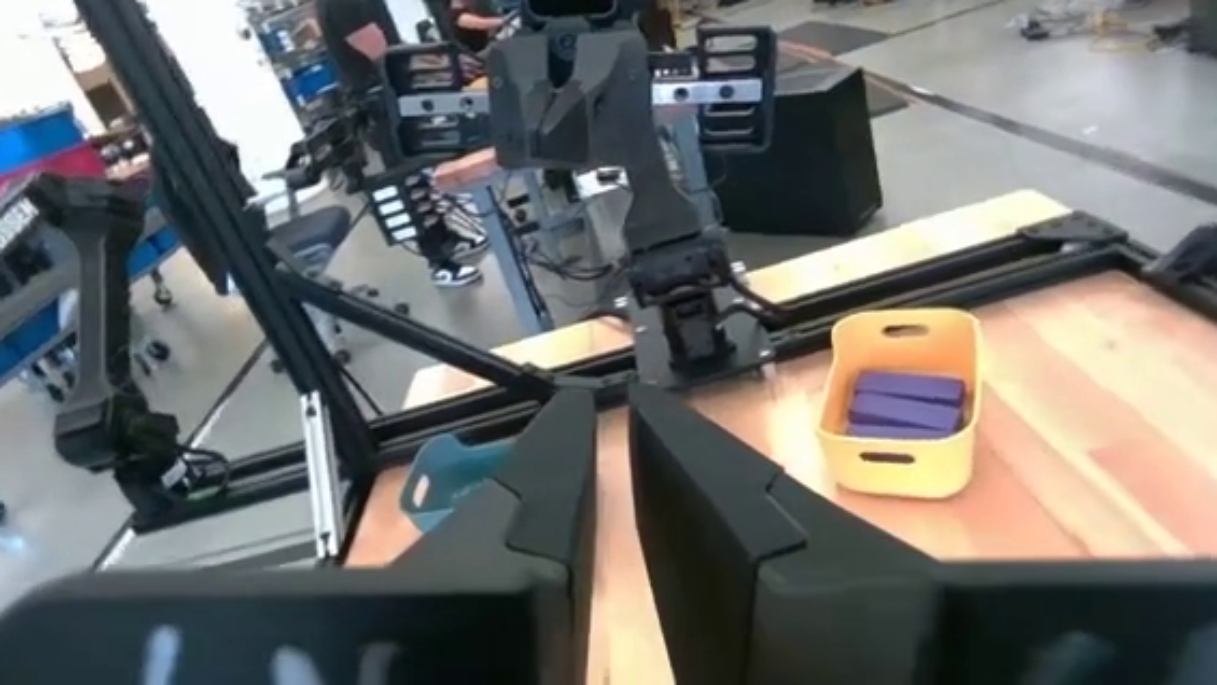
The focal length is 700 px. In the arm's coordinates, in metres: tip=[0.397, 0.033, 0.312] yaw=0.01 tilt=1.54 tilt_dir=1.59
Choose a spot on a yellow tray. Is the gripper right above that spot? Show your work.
Yellow tray: pixel (901, 455)
Going straight down, the gripper lands: below the picture
Offset right in the picture ≈ 0.132 m
Offset up in the picture ≈ 0.276 m
Picture right, in the arm's axes = (cos(yaw), sin(yaw)) = (cos(0.01), sin(0.01)) = (1.000, 0.010)
Picture up, in the arm's axes = (-sin(yaw), cos(yaw)) = (-0.010, 1.000)
Move = offset right · picture right + offset up · picture up = 0.132 · (1.000, 0.010) + 0.276 · (-0.010, 1.000) = (0.129, 0.277) m
Goal = tip + move = (0.397, 0.033) + (0.129, 0.277) = (0.526, 0.310) m
Distance to move = √(0.129² + 0.277²) = 0.306 m
Lined up (within 0.02 m)? 0.306 ≥ 0.02, so no
